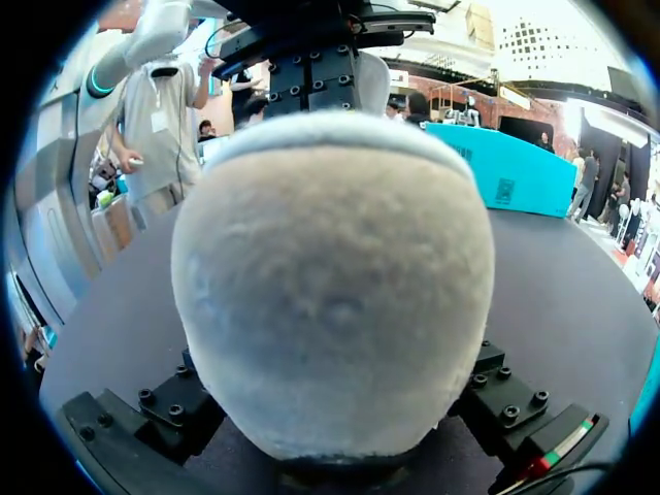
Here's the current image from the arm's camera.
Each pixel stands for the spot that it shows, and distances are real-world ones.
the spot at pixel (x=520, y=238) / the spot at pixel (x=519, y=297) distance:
14cm
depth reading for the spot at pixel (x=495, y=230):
26cm
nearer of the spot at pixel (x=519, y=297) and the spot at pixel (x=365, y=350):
the spot at pixel (x=365, y=350)
